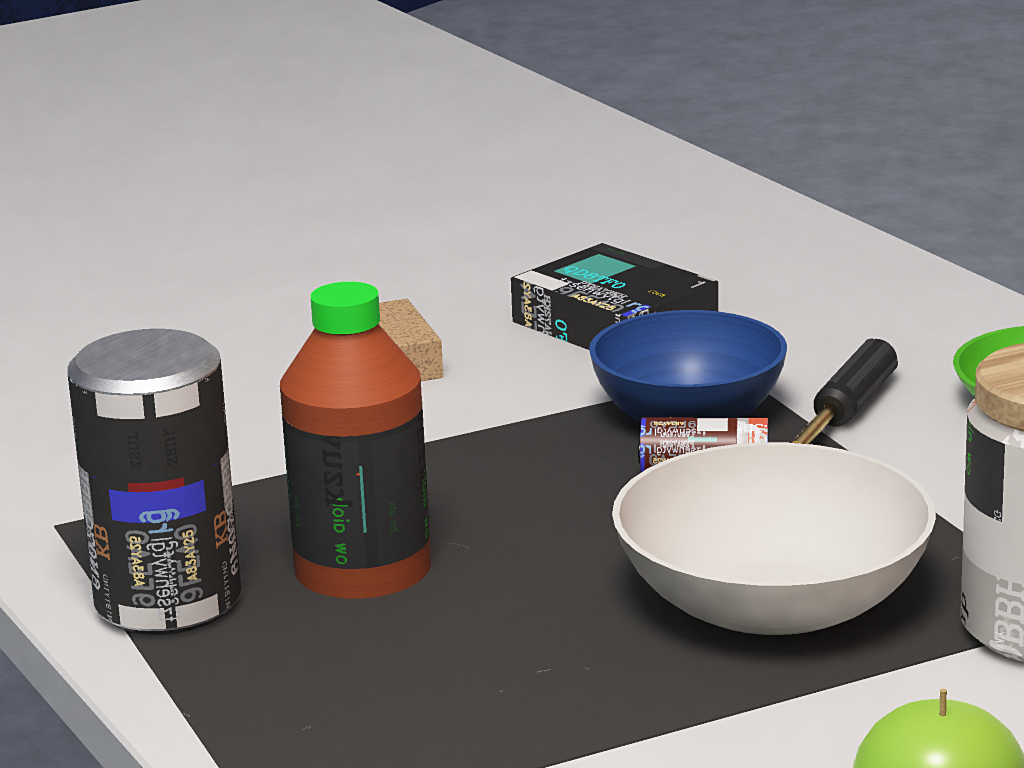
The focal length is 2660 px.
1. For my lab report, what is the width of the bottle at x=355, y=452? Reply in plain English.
roughly 0.06 metres
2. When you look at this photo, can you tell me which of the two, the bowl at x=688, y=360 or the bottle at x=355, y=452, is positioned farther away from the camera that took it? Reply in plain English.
My answer is the bowl.
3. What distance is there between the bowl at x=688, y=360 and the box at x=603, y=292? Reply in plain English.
Straight line: 0.08 metres.
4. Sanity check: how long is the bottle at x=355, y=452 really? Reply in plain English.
Roughly 0.14 metres.
